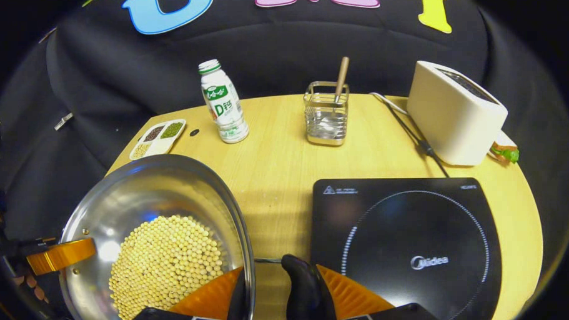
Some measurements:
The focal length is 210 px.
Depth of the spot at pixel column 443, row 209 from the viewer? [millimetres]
Somewhere near 199 millimetres.
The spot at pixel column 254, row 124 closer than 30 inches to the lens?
yes
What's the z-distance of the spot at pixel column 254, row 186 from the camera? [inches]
13.2 inches.
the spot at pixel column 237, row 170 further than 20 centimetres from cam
yes
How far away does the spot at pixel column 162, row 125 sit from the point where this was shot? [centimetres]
Somewhere near 53.9 centimetres.
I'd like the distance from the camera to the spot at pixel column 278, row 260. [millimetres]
Somewhere near 230 millimetres.
